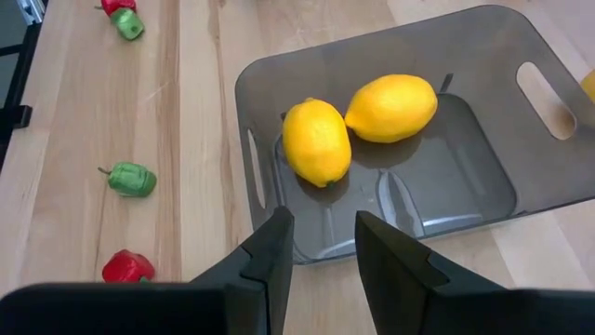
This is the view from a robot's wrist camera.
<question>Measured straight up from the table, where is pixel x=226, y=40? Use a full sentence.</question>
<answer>Measured up from the table, pixel x=226, y=40 is at 0 millimeters.</answer>
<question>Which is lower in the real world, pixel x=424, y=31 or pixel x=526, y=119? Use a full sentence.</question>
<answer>Of pixel x=424, y=31 and pixel x=526, y=119, pixel x=526, y=119 is lower.</answer>
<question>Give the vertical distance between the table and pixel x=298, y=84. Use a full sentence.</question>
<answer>Measured up from the table, pixel x=298, y=84 is at 51 millimeters.</answer>
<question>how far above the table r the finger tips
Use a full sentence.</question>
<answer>To bring its tips level with the table, the hand must descend 125 millimeters.</answer>
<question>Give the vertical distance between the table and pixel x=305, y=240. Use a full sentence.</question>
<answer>Pixel x=305, y=240 is 0 millimeters above the table.</answer>
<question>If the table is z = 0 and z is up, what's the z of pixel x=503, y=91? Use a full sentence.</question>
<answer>Measured up from the table, pixel x=503, y=91 is at 46 millimeters.</answer>
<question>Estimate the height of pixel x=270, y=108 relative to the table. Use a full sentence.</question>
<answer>Relative to the table, the height of pixel x=270, y=108 is 35 millimeters.</answer>
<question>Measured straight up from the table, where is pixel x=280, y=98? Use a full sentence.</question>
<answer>Measured up from the table, pixel x=280, y=98 is at 42 millimeters.</answer>
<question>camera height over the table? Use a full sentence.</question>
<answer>The camera is 232 millimeters above the table.</answer>
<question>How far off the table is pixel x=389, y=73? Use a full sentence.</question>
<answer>Pixel x=389, y=73 is 43 millimeters above the table.</answer>
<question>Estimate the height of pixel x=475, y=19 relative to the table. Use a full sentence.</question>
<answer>Relative to the table, the height of pixel x=475, y=19 is 77 millimeters.</answer>
